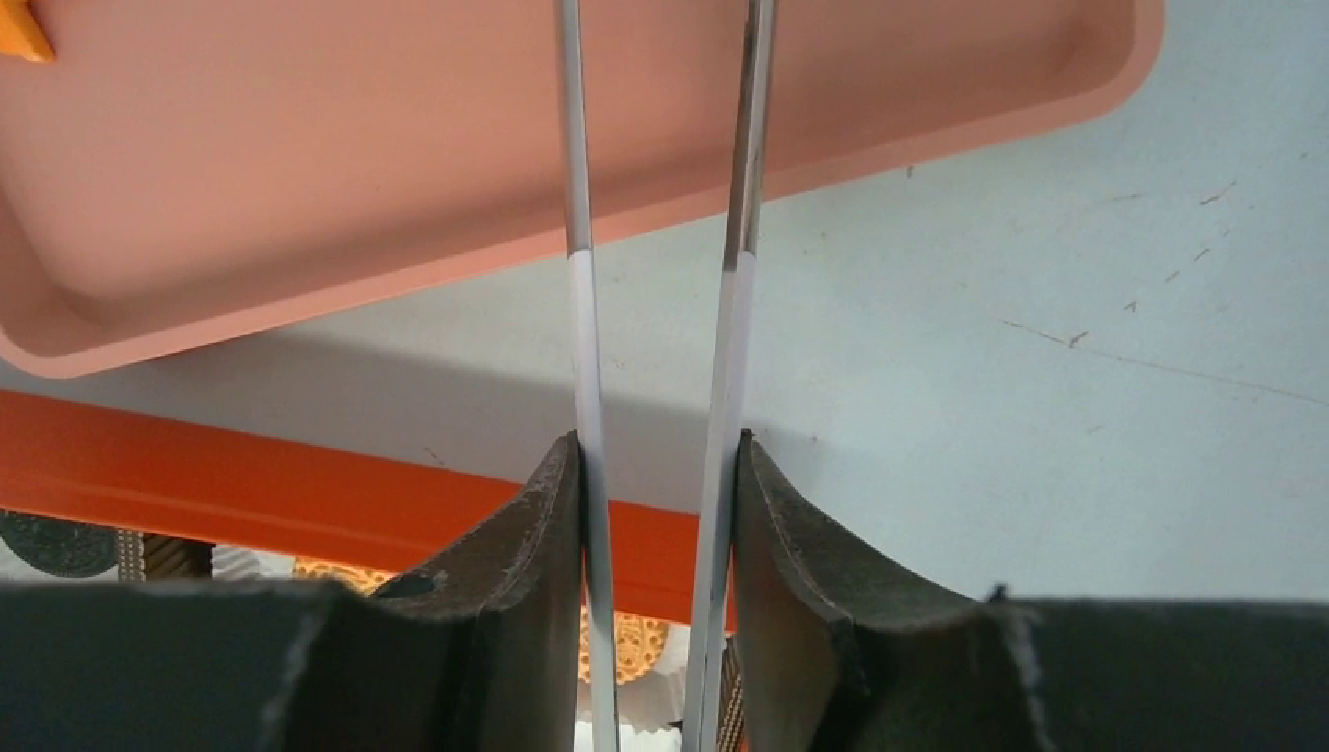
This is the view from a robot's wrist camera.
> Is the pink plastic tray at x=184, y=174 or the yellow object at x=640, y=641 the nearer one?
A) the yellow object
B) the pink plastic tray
B)
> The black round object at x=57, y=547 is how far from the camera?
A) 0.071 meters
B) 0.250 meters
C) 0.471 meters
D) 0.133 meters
B)
